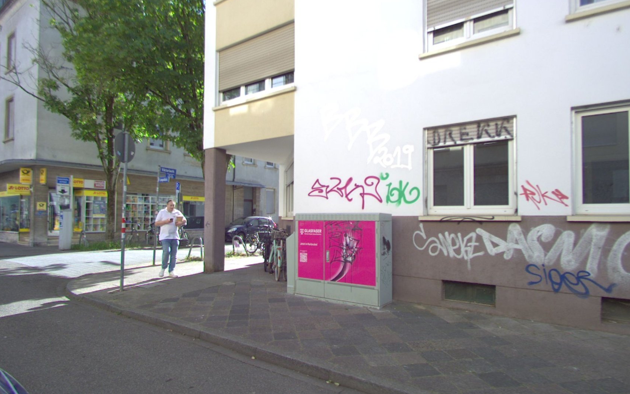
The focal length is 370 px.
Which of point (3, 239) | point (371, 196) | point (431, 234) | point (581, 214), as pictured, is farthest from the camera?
point (3, 239)

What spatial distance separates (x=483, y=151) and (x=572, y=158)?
4.77 m

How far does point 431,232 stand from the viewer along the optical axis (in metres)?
5.98

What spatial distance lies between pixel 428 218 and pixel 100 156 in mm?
18130

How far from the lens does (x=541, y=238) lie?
5.11 metres

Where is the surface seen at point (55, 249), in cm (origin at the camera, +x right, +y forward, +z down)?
(-1152, 1614, 225)

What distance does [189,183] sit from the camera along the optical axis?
23.0 m

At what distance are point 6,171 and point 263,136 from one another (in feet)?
55.5

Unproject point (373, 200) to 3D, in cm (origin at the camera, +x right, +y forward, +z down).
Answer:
(105, 660, 6)

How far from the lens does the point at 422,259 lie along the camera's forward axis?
6.07 m

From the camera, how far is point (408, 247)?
6179 mm

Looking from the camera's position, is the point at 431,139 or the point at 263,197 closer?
the point at 431,139

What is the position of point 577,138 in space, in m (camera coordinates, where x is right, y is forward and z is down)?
(3.50, 5.03, -0.76)

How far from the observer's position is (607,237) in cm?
475

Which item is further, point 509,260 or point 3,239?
point 3,239

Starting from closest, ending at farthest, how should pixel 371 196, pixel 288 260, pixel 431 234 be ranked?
pixel 431 234
pixel 371 196
pixel 288 260

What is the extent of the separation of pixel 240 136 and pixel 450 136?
186 inches

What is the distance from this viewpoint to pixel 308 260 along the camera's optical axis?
6.53 m

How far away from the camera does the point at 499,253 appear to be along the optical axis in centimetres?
540

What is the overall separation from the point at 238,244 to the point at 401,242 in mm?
8604

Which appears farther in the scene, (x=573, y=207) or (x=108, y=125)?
(x=108, y=125)

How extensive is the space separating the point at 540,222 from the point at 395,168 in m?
2.28

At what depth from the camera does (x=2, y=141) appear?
19263 millimetres
